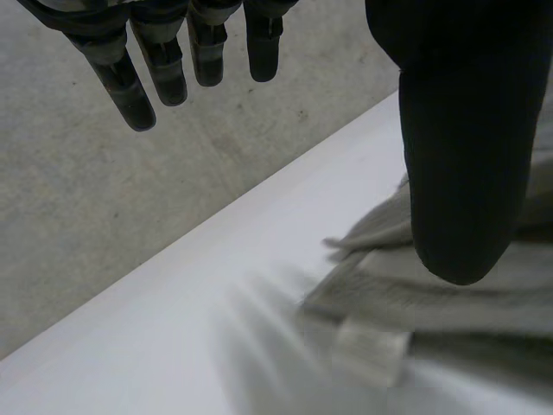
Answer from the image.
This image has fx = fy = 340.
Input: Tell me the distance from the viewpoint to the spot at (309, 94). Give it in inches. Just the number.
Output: 28.7
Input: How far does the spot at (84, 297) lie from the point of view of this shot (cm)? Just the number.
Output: 59.7
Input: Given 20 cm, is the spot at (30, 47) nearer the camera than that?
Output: No
